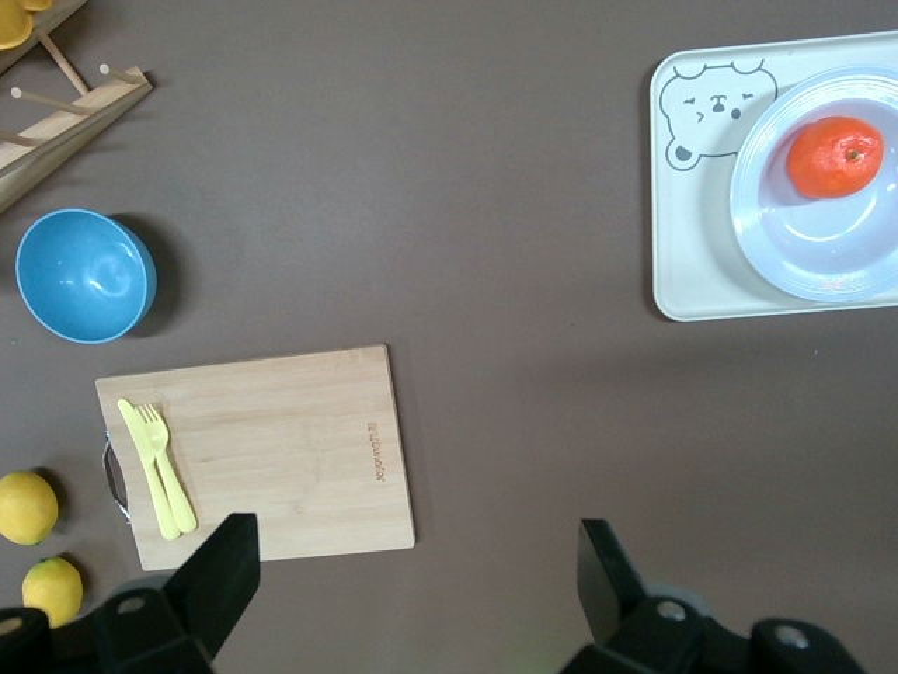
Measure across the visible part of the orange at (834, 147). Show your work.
Physical span ≈ 7.4 cm
Opposite edges: (834, 117), (834, 197)
Span in pixels = 197 - 117 = 80 px
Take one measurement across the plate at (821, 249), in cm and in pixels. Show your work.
Physical span ≈ 22.3 cm
Opposite edges: (813, 76), (813, 301)
Span in pixels = 301 - 76 = 225 px
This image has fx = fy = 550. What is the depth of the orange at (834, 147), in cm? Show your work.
Depth = focal length * physical span / span in pixels = 550 * 7.4 / 80 = 50.9 cm
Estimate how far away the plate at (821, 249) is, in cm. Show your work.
Depth = focal length * physical span / span in pixels = 550 * 22.3 / 225 = 54.5 cm
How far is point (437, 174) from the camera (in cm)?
56.3
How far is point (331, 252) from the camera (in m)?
0.581
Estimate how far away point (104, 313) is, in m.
0.579
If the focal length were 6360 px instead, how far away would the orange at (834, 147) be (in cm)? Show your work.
Depth = focal length * physical span / span in pixels = 6360 * 7.4 / 80 = 588.3 cm
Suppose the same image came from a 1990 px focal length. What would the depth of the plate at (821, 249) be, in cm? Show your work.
Depth = focal length * physical span / span in pixels = 1990 * 22.3 / 225 = 197.2 cm
